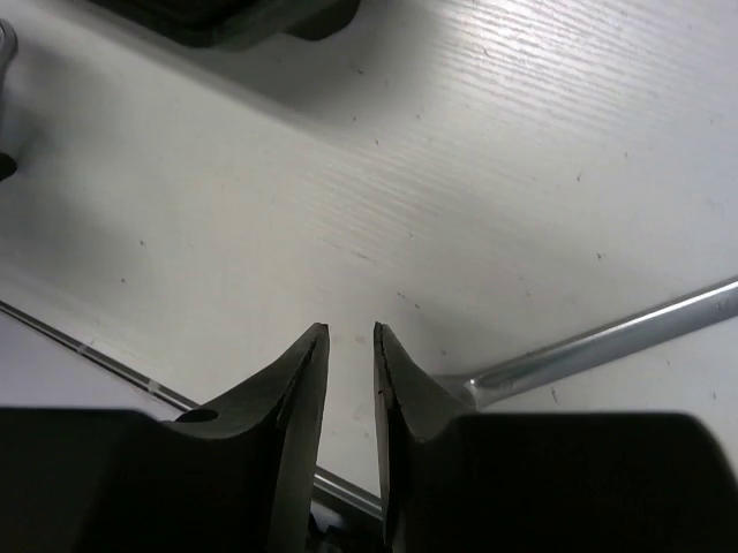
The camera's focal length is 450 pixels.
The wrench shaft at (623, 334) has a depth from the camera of 23.3 cm.
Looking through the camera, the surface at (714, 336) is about 22.4 cm away.
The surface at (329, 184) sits 25.1 cm from the camera.
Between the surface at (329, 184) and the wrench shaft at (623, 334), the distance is 17.6 cm.
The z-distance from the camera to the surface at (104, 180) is 28.7 cm.
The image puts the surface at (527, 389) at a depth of 25.5 cm.
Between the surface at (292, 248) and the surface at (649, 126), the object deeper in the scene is the surface at (292, 248).
